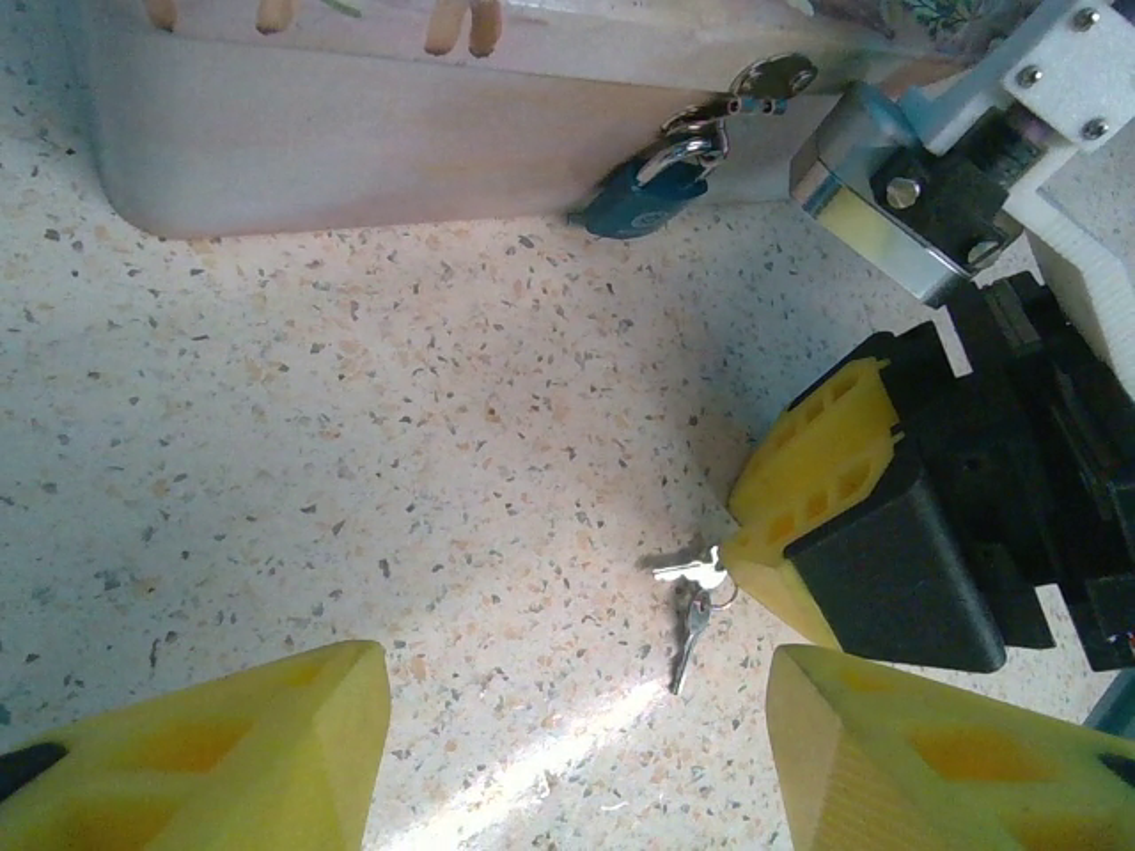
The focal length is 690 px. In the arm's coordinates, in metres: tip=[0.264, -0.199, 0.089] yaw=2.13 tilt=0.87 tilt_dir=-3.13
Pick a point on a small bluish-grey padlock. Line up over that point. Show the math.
Small bluish-grey padlock: pixel (648, 190)
Spot straight below the gripper: (399, 641)
Offset right in the picture: about 0.042 m
Offset up in the picture: about 0.108 m
Picture right, in the arm's axes = (cos(yaw), sin(yaw)) = (cos(2.13), sin(2.13)) = (-0.531, 0.848)
Picture up, in the arm's axes = (-sin(yaw), cos(yaw)) = (-0.848, -0.531)
Move = offset right * picture right + offset up * picture up = 0.042 * (-0.531, 0.848) + 0.108 * (-0.848, -0.531) = (-0.114, -0.022) m
New position = tip + move = (0.264, -0.199) + (-0.114, -0.022) = (0.150, -0.221) m
Distance to move = sqrt((-0.114)^2 + (-0.022)^2) = 0.116 m
Lined up to begin with (within 0.02 m)? 0.116 >= 0.02, so no
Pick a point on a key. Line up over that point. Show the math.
Key: pixel (699, 610)
Spot straight below the gripper: (399, 641)
Offset right in the picture: about 0.089 m
Offset up in the picture: about 0.007 m
Picture right, in the arm's axes = (cos(yaw), sin(yaw)) = (cos(2.13), sin(2.13)) = (-0.531, 0.848)
Picture up, in the arm's axes = (-sin(yaw), cos(yaw)) = (-0.848, -0.531)
Move = offset right * picture right + offset up * picture up = 0.089 * (-0.531, 0.848) + 0.007 * (-0.848, -0.531) = (-0.053, 0.072) m
New position = tip + move = (0.264, -0.199) + (-0.053, 0.072) = (0.211, -0.127) m
Distance to move = sqrt((-0.053)^2 + 0.072^2) = 0.089 m
Lined up to begin with (within 0.02 m)? 0.089 >= 0.02, so no
